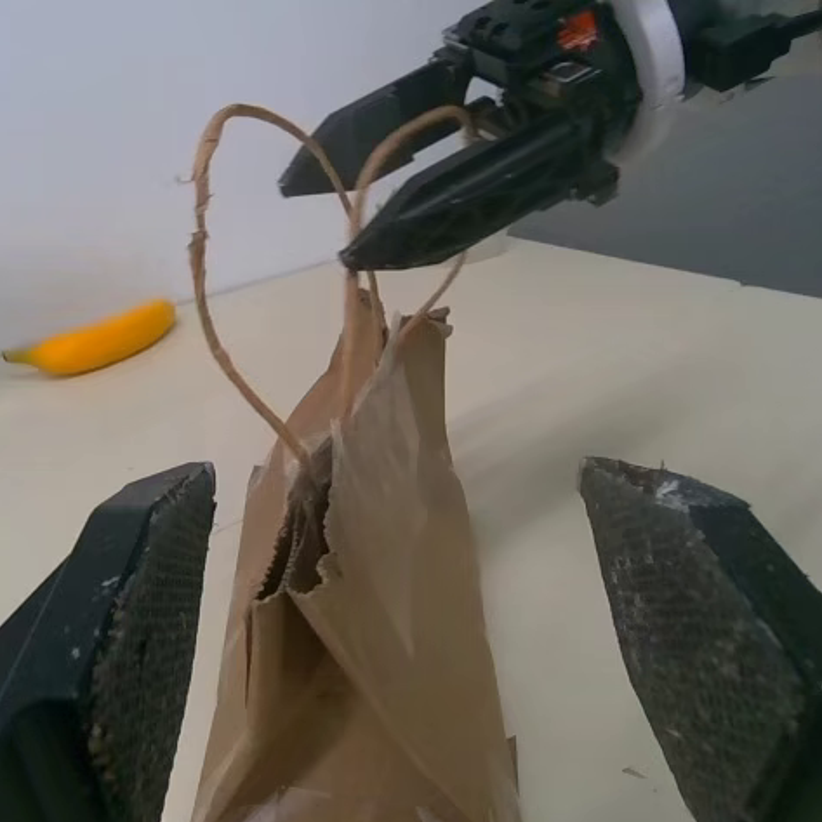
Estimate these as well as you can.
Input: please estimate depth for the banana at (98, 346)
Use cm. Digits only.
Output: 60.9
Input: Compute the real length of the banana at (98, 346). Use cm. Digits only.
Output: 13.6
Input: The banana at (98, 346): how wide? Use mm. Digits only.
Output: 37
